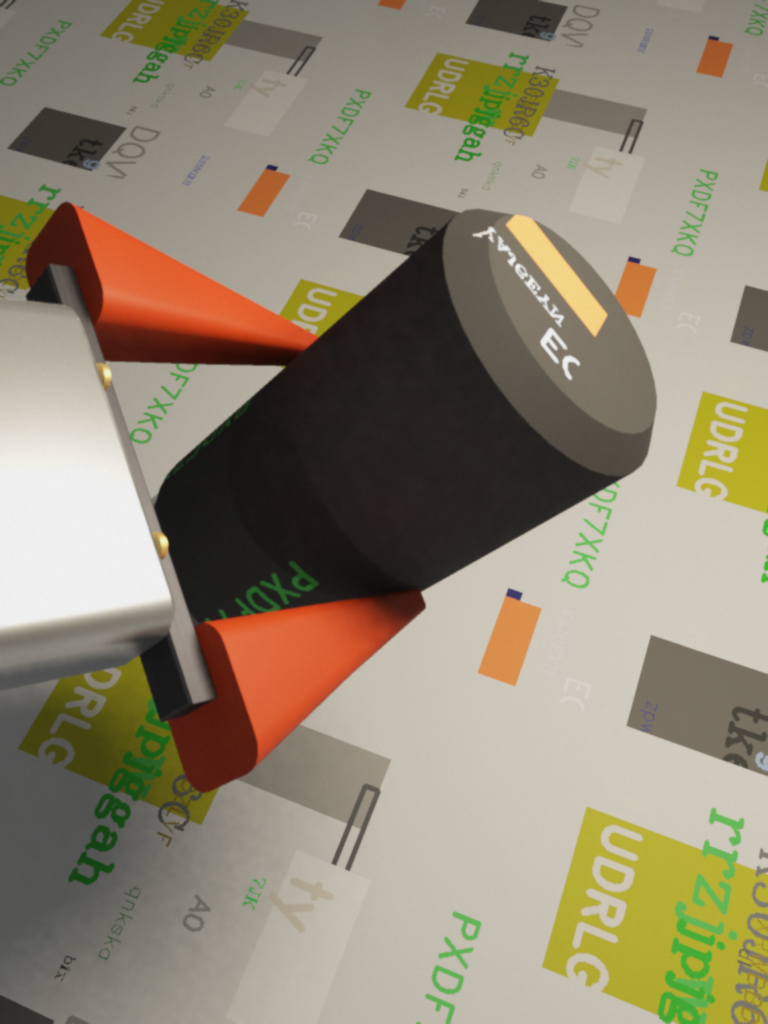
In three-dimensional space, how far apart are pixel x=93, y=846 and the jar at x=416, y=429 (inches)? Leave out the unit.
9.4

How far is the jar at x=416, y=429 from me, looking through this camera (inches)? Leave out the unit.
7.1

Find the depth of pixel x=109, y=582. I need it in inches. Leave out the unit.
6.0

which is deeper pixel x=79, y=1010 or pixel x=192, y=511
pixel x=79, y=1010

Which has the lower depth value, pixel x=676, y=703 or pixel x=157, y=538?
pixel x=157, y=538

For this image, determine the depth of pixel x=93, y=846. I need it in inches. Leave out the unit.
13.5

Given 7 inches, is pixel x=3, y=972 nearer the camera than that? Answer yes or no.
no

